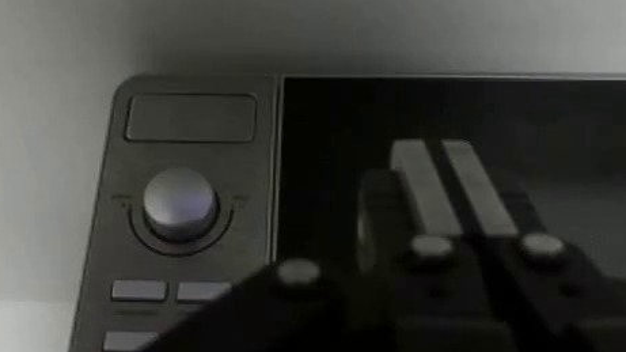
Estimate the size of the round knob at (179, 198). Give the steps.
Actual size ≈ 3.1 cm
Edges: (179, 167), (179, 241)
Apparent size = 241 − 167 = 74 px
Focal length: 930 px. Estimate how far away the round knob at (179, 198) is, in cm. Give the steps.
Depth = focal length × actual size ÷ apparent size = 930 × 3.1 ÷ 74 = 39.0 cm
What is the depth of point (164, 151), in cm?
41.5
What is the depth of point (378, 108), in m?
0.427
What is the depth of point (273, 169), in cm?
40.8
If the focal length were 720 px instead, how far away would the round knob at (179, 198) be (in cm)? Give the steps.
Depth = focal length × actual size ÷ apparent size = 720 × 3.1 ÷ 74 = 30.2 cm
